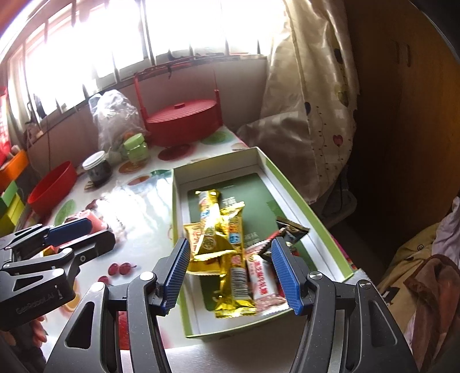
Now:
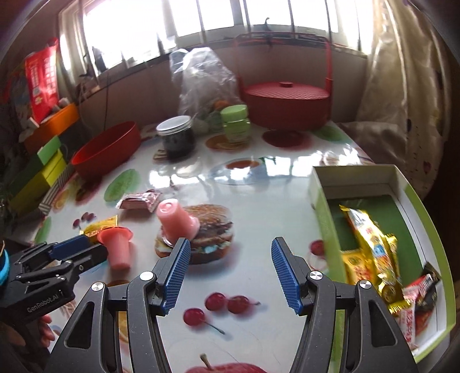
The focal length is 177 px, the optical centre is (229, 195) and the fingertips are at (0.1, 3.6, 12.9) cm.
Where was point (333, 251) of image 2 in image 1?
[175, 226]
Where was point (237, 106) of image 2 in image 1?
[136, 135]
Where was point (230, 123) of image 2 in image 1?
[131, 150]
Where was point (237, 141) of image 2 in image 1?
[138, 163]
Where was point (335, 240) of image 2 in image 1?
[177, 218]
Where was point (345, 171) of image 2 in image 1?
[205, 164]
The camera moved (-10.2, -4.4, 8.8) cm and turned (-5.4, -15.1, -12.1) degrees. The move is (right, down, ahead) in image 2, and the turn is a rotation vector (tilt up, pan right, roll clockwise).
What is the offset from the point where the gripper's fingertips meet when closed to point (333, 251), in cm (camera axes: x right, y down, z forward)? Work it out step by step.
In image 1: (175, 226)
Lens distortion: too large to triangulate
Depth by eye ≈ 12.8 cm
Right of the camera ≈ 9.0 cm
Down from the camera ≈ 4.9 cm
Offset = (right, down, depth) - fingertips = (9.0, 4.9, 12.8) - (0.1, 3.6, 12.9) = (8.9, 1.3, -0.1) cm
Between the fingers? no
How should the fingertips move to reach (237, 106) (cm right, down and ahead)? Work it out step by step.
In image 1: (136, 135)
Lens distortion: too large to triangulate
Depth by eye ≈ 30.5 cm
Right of the camera ≈ 1.6 cm
Down from the camera ≈ -16.7 cm
Offset = (right, down, depth) - fingertips = (1.6, -16.7, 30.5) - (0.1, 3.6, 12.9) = (1.5, -20.3, 17.6) cm
Between the fingers? no
